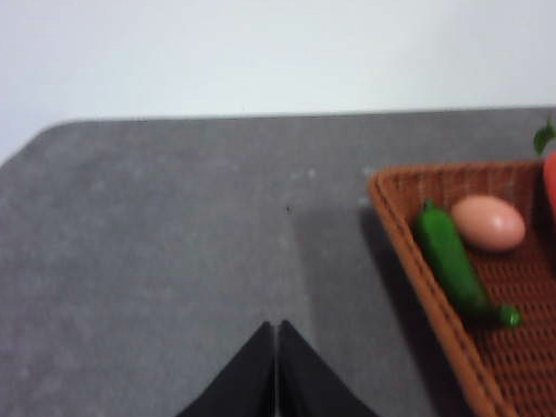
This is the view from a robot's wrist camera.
From this vantage point, how far off is the pinkish-brown ball near (490, 223)? No need to be exact.
39 cm

Determine whether point (535, 118) is positioned at a distance of less than 31 cm from the camera. Reply YES or NO.
NO

Depth estimate for the brown wicker basket near (432, 313), please. No need to be exact.
27 cm

Any idea how far point (330, 51) is from the brown wicker basket near (432, 313)? No need to be exact.
52 cm

